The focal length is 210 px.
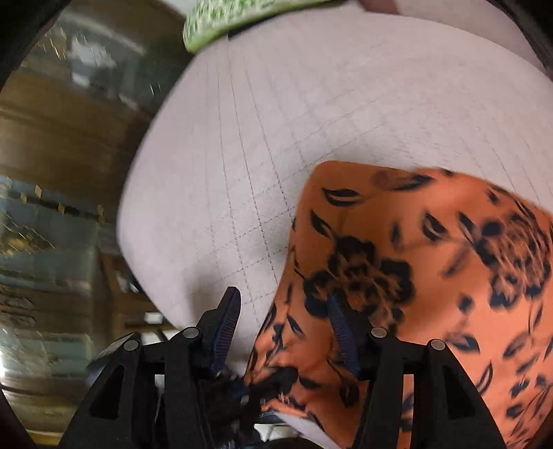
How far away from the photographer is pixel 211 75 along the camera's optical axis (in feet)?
1.17

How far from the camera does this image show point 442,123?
0.14 meters

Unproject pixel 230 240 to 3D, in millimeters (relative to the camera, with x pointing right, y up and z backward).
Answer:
(-54, -5, -239)

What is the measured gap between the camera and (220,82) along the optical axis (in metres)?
0.33

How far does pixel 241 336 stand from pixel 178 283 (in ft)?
0.44

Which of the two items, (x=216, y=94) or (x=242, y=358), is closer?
(x=242, y=358)

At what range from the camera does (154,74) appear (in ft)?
1.97

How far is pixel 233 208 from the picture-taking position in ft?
0.80

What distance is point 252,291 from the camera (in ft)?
0.70

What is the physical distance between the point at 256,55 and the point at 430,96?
31.1 cm

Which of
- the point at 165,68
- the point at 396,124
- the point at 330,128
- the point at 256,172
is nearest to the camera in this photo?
the point at 396,124

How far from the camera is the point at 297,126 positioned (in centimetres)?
22.2

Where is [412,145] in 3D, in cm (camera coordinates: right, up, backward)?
(12.5, 8.5, -15.7)

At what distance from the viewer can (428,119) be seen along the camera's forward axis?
149mm

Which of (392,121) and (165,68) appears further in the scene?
(165,68)

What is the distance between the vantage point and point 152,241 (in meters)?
0.36

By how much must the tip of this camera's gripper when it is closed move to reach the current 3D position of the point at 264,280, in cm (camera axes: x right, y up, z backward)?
(-1.5, -0.8, -7.9)

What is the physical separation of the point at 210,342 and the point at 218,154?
0.27m

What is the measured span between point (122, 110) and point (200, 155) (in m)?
0.74

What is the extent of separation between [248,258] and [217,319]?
0.13 m

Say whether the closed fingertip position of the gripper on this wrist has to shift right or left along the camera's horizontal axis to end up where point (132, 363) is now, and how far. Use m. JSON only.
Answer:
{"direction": "left", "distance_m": 0.055}

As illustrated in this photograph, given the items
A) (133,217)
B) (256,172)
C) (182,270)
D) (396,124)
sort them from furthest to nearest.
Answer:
(133,217) → (182,270) → (256,172) → (396,124)

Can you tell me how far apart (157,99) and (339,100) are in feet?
2.94

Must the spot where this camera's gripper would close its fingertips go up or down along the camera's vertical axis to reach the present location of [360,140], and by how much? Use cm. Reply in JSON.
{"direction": "up", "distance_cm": 12.9}

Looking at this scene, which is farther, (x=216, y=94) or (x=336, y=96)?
(x=216, y=94)

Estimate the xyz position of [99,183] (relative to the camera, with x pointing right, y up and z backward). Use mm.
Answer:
(-809, 238, -691)

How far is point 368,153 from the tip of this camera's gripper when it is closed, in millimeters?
150
